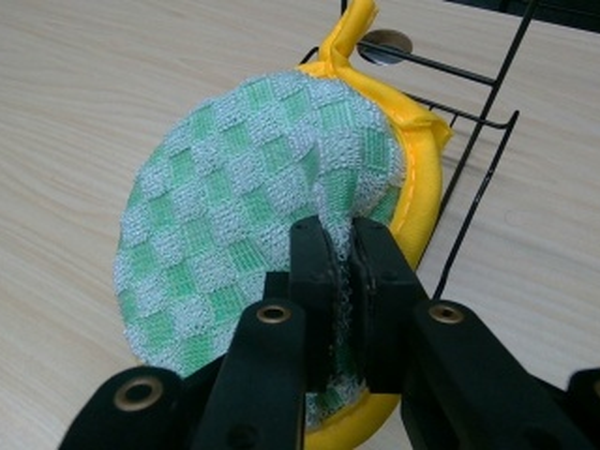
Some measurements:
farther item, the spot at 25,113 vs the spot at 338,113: the spot at 25,113
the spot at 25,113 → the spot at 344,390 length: 400 mm
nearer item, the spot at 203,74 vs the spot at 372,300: the spot at 372,300
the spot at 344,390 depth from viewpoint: 93 mm
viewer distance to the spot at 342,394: 93 mm
